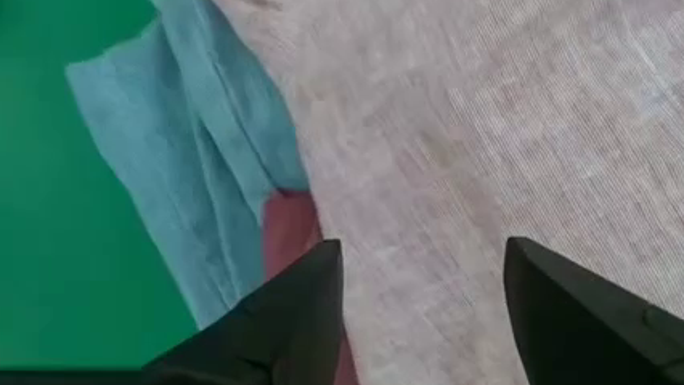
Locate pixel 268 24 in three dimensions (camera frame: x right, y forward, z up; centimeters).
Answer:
(-2.9, 21.4, 6.8)

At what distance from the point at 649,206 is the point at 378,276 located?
101mm

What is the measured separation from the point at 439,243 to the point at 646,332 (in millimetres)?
136

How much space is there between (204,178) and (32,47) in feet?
0.435

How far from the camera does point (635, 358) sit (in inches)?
2.42

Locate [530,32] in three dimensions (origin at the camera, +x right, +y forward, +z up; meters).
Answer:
(0.068, 0.183, 0.057)

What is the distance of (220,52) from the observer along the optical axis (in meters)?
0.233

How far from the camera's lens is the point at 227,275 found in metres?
0.254

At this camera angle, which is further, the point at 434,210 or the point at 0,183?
the point at 0,183

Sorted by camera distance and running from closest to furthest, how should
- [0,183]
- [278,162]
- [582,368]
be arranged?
1. [582,368]
2. [278,162]
3. [0,183]

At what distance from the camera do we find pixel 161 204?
0.827 feet

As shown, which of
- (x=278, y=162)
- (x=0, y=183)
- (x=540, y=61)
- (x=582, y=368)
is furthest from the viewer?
(x=0, y=183)

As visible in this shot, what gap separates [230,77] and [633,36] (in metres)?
0.161

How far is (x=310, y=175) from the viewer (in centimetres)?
21.2

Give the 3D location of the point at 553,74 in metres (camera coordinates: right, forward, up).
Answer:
(0.076, 0.182, 0.042)

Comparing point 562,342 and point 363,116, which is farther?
point 363,116

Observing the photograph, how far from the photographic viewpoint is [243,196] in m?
0.248

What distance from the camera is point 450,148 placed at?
7.63 inches

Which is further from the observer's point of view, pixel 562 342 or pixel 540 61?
pixel 540 61

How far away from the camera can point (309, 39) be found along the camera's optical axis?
20.9 centimetres

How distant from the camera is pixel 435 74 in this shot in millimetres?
192

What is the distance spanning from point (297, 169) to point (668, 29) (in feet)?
0.508

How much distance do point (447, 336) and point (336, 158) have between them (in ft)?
0.269
